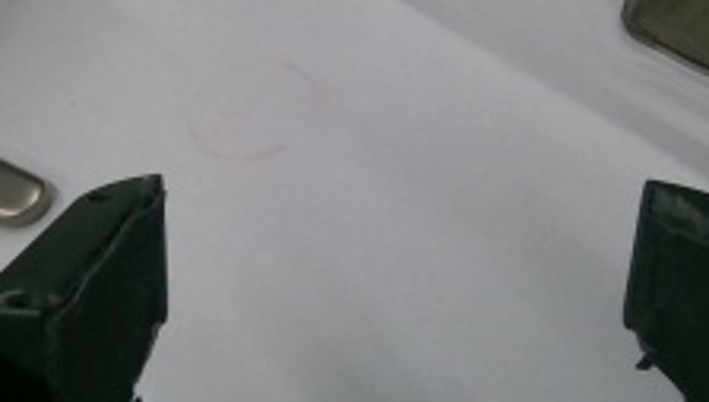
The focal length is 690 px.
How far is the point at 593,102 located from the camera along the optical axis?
192 millimetres

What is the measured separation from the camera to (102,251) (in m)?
0.07

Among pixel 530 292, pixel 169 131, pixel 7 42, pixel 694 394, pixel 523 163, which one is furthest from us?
pixel 7 42

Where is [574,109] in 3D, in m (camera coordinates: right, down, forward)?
(0.061, -0.026, 0.191)

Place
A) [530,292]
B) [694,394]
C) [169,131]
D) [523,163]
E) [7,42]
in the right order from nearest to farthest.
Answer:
[694,394], [530,292], [523,163], [169,131], [7,42]

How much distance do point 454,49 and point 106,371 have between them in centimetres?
16.0

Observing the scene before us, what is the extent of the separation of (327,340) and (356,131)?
2.47 inches

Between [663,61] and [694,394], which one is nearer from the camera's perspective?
[694,394]

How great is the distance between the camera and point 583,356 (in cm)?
15.3

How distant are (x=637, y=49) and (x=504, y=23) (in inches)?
1.54

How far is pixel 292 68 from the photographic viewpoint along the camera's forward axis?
21.3cm

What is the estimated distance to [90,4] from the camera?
0.24 meters

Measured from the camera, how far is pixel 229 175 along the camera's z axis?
192 millimetres

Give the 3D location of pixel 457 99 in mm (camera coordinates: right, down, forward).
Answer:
(29, -29, 198)

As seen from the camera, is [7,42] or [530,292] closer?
[530,292]

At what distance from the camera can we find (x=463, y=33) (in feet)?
0.70

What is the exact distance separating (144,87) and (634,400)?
163 millimetres

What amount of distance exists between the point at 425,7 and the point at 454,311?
10.6 centimetres

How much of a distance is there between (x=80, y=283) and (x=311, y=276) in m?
0.10

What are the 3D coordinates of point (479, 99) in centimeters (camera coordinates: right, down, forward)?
(3.6, -2.9, 19.7)

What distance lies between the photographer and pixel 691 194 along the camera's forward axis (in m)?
0.09

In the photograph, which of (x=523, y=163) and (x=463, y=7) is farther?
(x=463, y=7)

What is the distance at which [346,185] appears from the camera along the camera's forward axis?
186 millimetres
